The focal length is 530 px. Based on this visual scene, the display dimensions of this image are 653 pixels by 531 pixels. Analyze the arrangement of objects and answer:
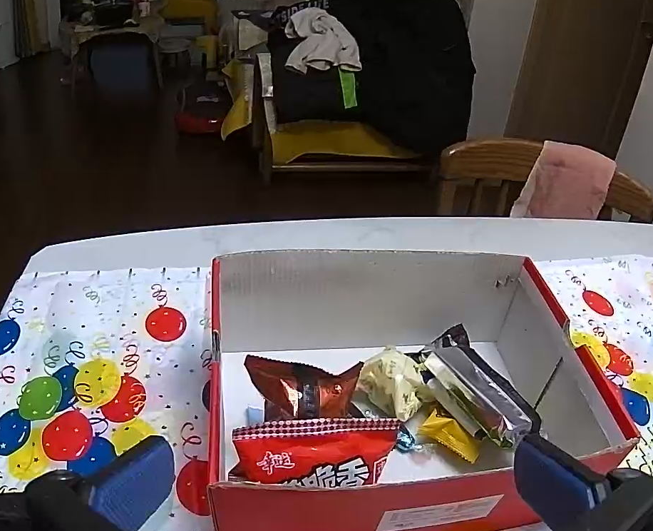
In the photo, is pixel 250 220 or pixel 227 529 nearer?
pixel 227 529

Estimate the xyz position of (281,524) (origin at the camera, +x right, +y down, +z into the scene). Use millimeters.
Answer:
(-28, 151, 287)

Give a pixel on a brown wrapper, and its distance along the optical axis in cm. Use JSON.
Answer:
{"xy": [305, 391], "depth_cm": 34.7}

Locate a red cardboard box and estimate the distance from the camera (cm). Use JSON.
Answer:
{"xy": [423, 516], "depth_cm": 30.4}

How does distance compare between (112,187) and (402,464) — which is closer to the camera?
(402,464)

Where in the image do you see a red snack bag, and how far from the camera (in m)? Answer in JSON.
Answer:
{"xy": [316, 455], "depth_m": 0.308}

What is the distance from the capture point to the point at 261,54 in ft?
6.185

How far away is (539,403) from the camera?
0.430m

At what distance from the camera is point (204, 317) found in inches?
20.44

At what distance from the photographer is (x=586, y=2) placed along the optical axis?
2.040 metres

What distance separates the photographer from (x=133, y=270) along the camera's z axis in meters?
0.567

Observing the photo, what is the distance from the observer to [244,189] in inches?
86.17

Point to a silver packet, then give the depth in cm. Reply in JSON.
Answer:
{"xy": [476, 391], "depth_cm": 39.0}

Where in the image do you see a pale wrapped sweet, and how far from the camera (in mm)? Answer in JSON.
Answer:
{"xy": [391, 384], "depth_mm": 410}

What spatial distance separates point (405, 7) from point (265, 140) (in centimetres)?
76.5

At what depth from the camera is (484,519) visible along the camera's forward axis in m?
0.326

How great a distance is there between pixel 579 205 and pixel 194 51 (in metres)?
3.480

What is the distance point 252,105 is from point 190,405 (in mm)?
1805

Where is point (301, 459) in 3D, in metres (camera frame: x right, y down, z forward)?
(-0.015, 0.116, 0.306)

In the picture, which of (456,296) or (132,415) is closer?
(132,415)

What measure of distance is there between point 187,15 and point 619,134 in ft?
11.315

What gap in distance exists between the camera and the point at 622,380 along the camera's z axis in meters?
0.495

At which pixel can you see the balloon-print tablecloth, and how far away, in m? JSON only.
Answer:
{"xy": [80, 366], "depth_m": 0.449}
